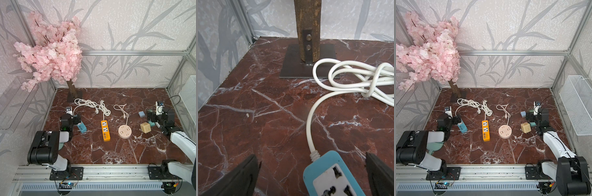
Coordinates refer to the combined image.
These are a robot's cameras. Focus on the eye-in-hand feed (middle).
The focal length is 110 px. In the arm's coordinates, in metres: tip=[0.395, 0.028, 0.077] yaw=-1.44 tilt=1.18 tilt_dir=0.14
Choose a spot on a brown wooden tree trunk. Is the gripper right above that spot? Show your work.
Brown wooden tree trunk: pixel (307, 25)
Where the gripper would land: (311, 168)
Gap right in the image ≈ -0.007 m
Gap up in the image ≈ 0.218 m
Image right, in the arm's axes = (cos(yaw), sin(yaw)) = (cos(-1.44), sin(-1.44)) = (0.130, -0.991)
Image up, in the arm's axes = (-sin(yaw), cos(yaw)) = (0.991, 0.130)
Move = gap right × image right + gap up × image up = -0.007 × (0.130, -0.991) + 0.218 × (0.991, 0.130) = (0.215, 0.035) m
New position = tip + move = (0.395, 0.028) + (0.215, 0.035) = (0.610, 0.063) m
Length of the move = √(0.215² + 0.035²) = 0.218 m
Lined up (within 0.02 m)? 0.218 ≥ 0.02, so no
